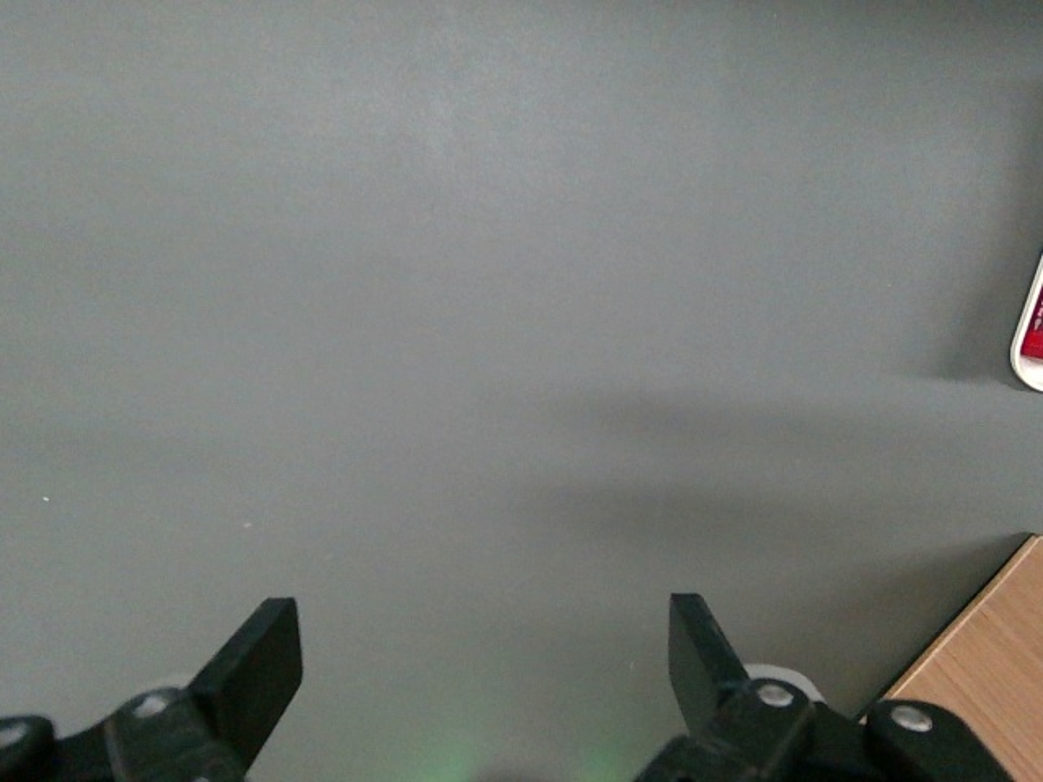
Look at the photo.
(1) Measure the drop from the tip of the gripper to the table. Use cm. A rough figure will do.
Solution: 38 cm
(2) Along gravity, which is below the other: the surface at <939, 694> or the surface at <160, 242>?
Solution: The surface at <160, 242>
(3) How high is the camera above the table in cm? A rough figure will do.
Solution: 52 cm
